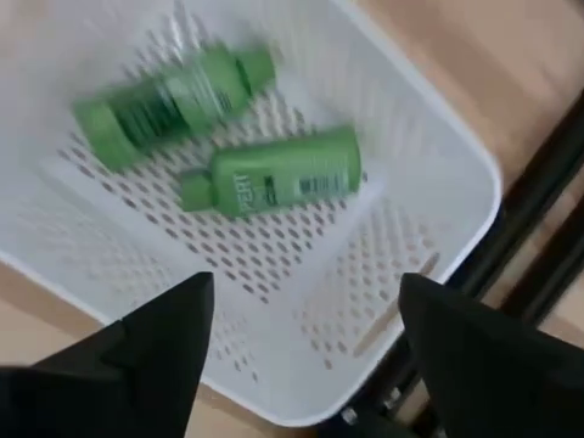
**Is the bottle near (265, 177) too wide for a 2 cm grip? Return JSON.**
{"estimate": true}

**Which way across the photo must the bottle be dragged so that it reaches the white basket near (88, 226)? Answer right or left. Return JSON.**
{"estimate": "left"}

